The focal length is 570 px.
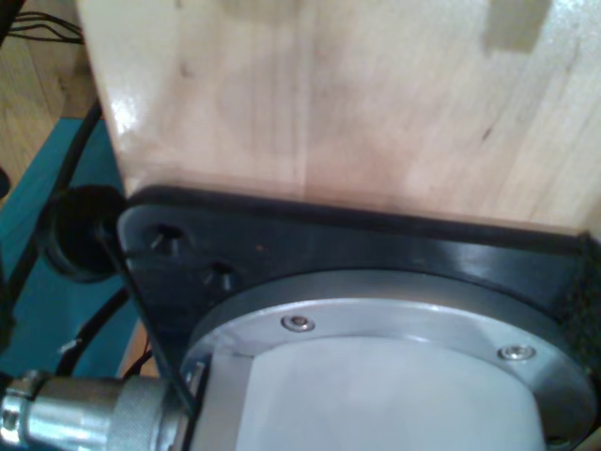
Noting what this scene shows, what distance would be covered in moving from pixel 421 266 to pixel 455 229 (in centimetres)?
1.2

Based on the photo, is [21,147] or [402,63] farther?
[21,147]

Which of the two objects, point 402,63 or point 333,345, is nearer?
point 402,63

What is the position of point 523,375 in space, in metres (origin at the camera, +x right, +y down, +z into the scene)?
(0.058, 0.038, 0.148)

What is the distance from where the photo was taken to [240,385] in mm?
147

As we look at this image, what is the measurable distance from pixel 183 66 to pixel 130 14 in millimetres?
13

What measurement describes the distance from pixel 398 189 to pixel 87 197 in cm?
7.9

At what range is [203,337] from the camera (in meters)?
0.151

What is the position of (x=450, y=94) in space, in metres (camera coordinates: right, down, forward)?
(0.028, -0.025, 0.106)

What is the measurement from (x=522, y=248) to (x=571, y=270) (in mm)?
13

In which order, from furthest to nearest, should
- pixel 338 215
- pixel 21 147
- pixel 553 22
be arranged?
pixel 21 147, pixel 338 215, pixel 553 22

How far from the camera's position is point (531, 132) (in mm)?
109

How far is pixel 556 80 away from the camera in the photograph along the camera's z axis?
10.1 cm

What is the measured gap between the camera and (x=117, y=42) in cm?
10.7

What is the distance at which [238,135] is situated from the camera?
119mm

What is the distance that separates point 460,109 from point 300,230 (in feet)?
0.142

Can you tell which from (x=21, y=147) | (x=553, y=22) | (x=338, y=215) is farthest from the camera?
(x=21, y=147)

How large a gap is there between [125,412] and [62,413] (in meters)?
0.016

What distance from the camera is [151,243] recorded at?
14.0 cm

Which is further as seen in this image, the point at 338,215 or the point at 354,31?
the point at 338,215

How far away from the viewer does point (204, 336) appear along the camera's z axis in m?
0.151

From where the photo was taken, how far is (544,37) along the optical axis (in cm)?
9.5

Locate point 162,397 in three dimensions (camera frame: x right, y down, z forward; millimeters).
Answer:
(-35, 44, 150)
